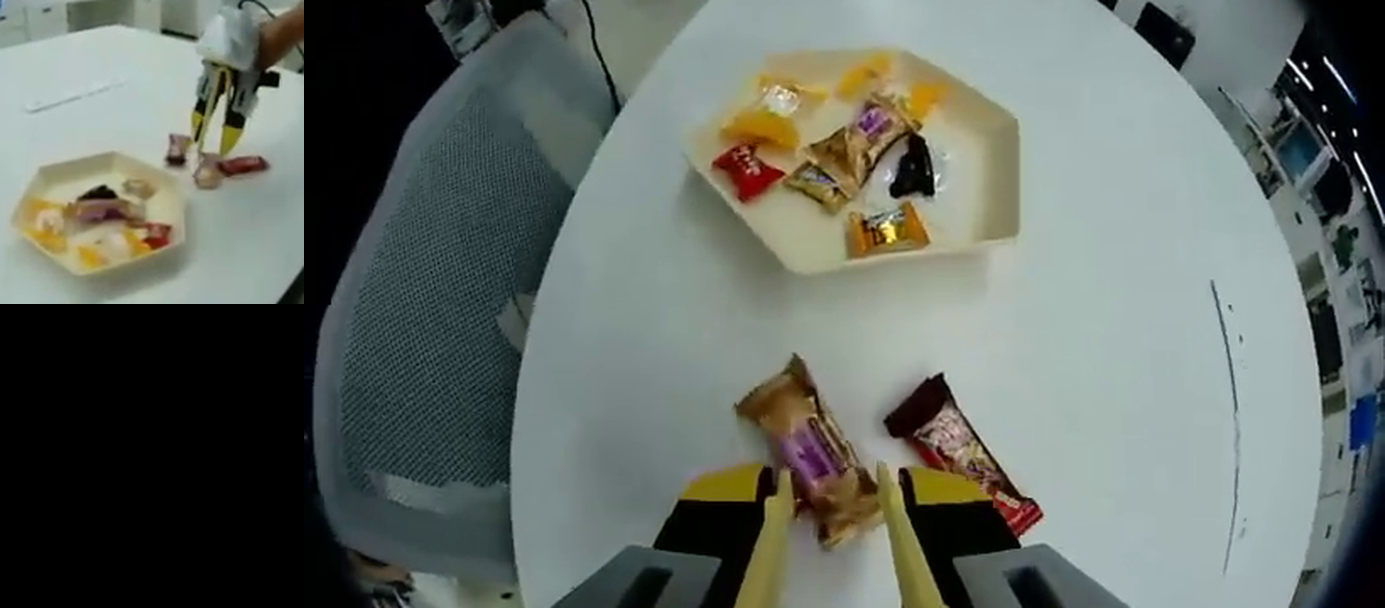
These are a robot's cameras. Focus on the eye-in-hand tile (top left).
Taking depth into account, the surface at 170,298 and the surface at 5,207 are two hundred fifty millimetres apart.
The depth of the surface at 164,230 is three hundred seventy-eight millimetres.
For the surface at 161,56 versus the surface at 5,207, the deeper object is the surface at 161,56.
